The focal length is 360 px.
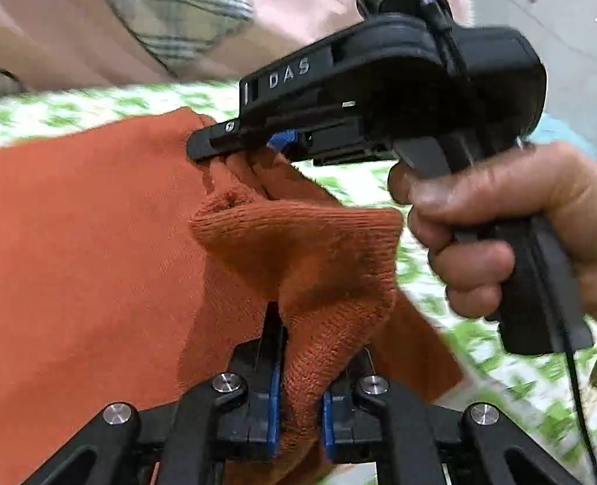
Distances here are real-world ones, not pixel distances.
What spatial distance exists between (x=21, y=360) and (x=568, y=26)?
1.82 meters

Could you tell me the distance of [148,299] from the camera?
0.521 ft

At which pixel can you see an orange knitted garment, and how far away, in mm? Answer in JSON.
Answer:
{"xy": [74, 238], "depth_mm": 161}

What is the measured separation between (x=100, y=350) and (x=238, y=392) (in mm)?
92

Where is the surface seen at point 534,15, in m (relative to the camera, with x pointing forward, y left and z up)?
(0.994, -0.954, 0.897)

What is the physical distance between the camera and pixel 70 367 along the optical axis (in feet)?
0.40

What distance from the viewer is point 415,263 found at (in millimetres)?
270

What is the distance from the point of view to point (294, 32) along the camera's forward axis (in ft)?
1.43

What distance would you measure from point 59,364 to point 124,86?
0.35m

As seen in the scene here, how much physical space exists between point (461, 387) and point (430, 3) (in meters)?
0.21

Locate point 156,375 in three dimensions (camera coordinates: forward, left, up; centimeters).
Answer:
(13.8, 6.0, -5.8)

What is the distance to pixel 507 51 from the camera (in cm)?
9.7

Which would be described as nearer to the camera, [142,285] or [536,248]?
[536,248]

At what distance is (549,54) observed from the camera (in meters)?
1.13

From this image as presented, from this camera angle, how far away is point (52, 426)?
0.10 meters

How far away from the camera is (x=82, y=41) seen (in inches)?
12.29

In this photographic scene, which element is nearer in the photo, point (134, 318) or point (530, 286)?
point (530, 286)

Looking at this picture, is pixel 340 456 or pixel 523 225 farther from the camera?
pixel 523 225
